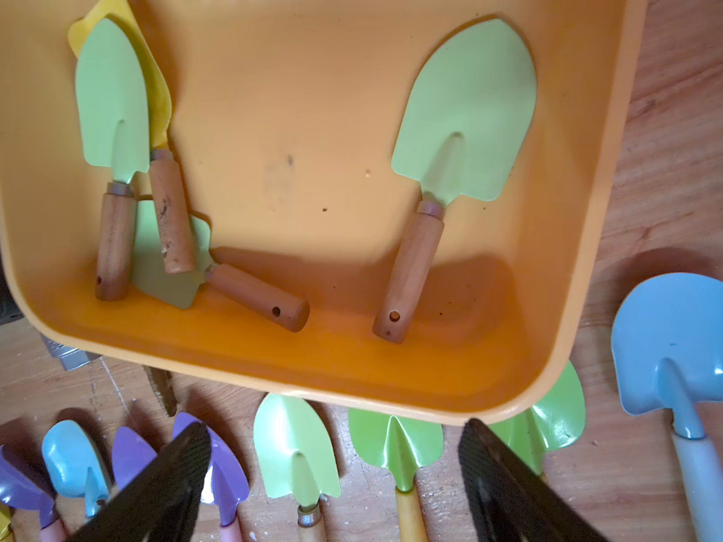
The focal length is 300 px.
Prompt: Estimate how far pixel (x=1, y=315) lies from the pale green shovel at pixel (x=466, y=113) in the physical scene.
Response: 401 mm.

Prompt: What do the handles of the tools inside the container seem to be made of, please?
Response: They appear to be made of wood.

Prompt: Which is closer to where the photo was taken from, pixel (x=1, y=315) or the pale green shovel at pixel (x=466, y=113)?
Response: The pale green shovel at pixel (x=466, y=113).

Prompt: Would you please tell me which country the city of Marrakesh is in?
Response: Morocco

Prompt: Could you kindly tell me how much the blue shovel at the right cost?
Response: Sorry, the photo can't show its price.

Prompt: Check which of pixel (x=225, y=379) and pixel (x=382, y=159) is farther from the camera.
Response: Pixel (x=382, y=159).

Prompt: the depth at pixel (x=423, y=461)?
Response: 249 mm.

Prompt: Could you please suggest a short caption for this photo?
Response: Colorful toy shovels in and around a tub

